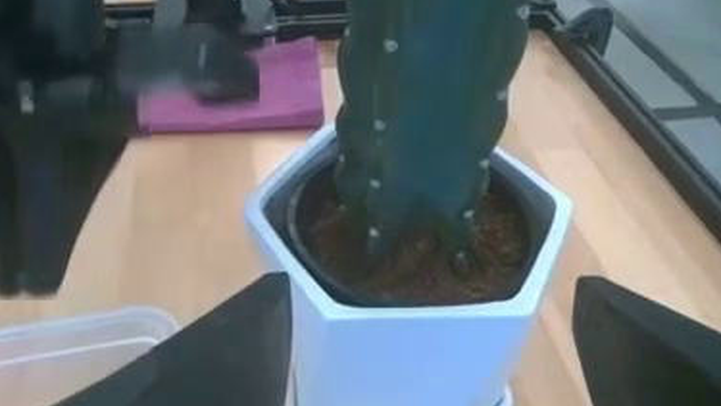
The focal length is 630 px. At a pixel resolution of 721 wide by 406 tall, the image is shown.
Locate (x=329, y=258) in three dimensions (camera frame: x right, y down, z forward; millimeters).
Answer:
(-13, 23, 262)

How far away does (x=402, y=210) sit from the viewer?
24.3 cm

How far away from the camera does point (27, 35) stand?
0.710 ft

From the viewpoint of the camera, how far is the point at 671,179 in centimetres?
50.9

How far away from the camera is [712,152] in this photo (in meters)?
1.95

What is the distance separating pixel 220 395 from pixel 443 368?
7.26 inches

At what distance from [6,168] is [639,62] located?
252.3 cm

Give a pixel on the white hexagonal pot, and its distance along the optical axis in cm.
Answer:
(414, 358), 24.9 cm

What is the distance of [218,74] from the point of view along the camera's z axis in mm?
230

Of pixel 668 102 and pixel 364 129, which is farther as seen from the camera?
pixel 668 102

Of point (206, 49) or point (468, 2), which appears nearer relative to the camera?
point (468, 2)

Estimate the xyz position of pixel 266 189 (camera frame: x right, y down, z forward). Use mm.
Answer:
(-42, -6, 280)

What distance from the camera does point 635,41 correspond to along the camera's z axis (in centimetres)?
251.5

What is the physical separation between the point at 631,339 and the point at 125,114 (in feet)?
0.68

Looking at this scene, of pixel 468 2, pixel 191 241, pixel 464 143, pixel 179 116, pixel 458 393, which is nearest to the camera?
pixel 468 2

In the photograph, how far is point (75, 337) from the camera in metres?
0.38

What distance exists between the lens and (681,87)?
2.24 meters
